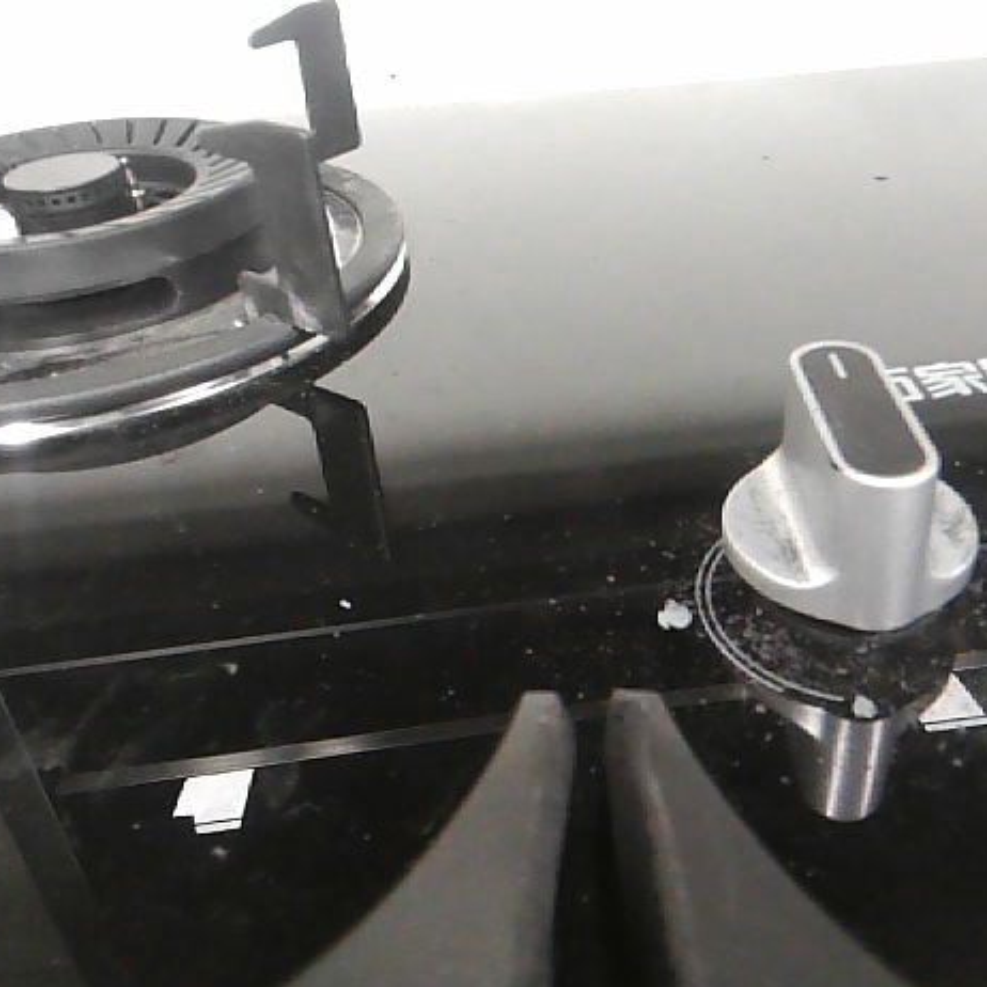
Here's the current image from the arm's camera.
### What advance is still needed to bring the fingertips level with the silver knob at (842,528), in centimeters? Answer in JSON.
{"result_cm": 5.1}

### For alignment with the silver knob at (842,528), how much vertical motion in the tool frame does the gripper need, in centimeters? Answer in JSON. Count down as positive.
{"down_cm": -0.6}

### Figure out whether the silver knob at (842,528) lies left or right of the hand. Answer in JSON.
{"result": "right"}

